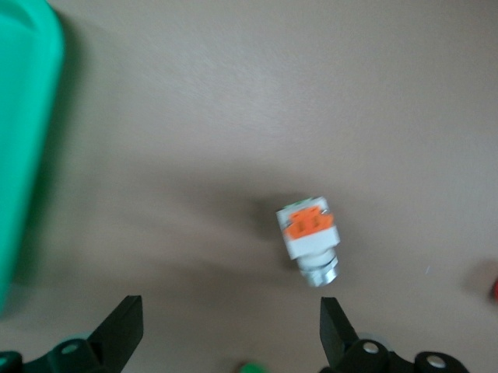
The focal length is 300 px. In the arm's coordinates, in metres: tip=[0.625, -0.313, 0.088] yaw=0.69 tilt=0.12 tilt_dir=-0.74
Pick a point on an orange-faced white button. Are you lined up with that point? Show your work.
Orange-faced white button: pixel (311, 237)
Going straight down, the gripper lands at: (237, 238)
Offset right in the picture ≈ 0.059 m
Offset up in the picture ≈ 0.008 m
Picture right, in the arm's axes = (cos(yaw), sin(yaw)) = (cos(0.69), sin(0.69)) = (0.771, 0.637)
Picture up, in the arm's axes = (-sin(yaw), cos(yaw)) = (-0.637, 0.771)
Move = offset right × picture right + offset up × picture up = 0.059 × (0.771, 0.637) + 0.008 × (-0.637, 0.771) = (0.040, 0.044) m
Goal = tip + move = (0.625, -0.313) + (0.040, 0.044) = (0.665, -0.269) m
Distance to move = √(0.040² + 0.044²) = 0.059 m
Lined up (within 0.02 m)? 0.059 ≥ 0.02, so no
